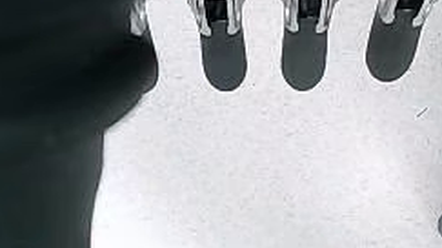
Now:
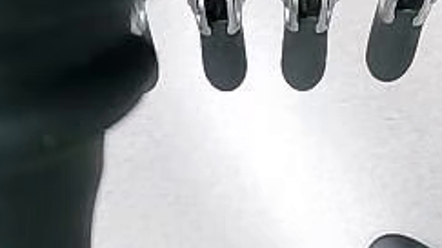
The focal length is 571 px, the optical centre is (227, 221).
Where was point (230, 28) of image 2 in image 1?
on the gripper
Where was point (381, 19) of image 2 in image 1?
on the gripper
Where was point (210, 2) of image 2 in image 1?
on the gripper
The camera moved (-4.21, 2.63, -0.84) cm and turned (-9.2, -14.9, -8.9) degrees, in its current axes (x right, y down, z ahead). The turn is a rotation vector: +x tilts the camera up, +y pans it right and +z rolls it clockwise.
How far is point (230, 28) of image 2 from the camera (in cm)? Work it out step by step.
Match in image 1: it moves with the camera, so can't triangulate
Depth by eye ~ 17.3 cm
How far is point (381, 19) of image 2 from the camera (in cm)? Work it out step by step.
Match in image 1: it moves with the camera, so can't triangulate
Depth by eye ~ 16.3 cm
